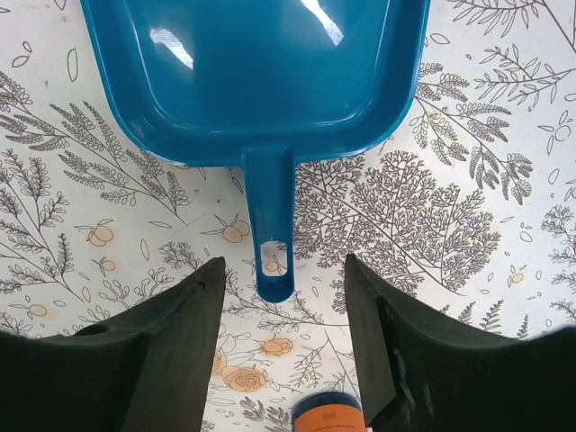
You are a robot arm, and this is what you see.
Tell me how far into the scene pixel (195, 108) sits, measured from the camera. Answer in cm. 15.0 cm
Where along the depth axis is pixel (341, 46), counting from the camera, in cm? 14.4 cm
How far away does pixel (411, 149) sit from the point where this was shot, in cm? 17.3 cm
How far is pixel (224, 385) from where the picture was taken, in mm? 251 mm
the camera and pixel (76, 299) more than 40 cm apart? no
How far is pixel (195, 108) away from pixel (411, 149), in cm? 10.3 cm
